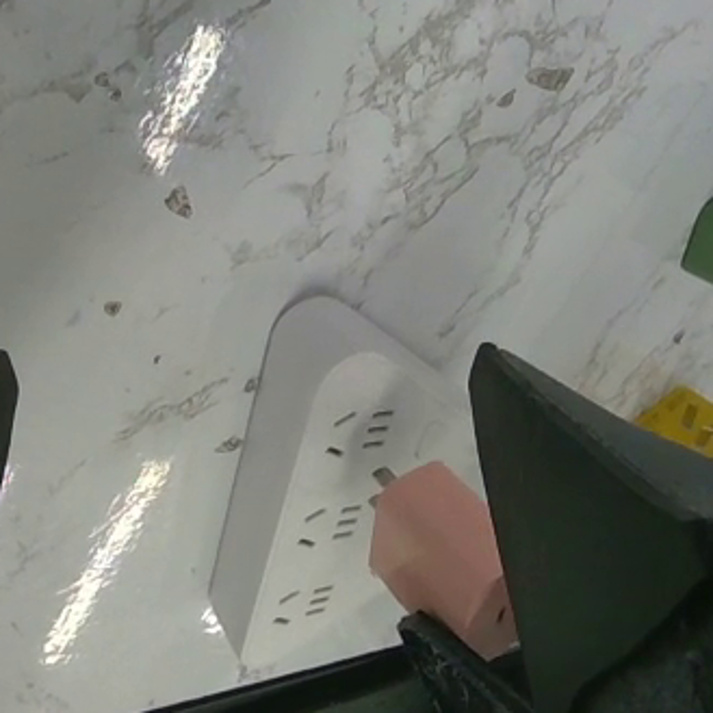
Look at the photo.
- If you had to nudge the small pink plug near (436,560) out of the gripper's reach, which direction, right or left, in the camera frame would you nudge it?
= right
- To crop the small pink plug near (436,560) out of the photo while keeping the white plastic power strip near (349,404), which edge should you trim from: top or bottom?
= bottom
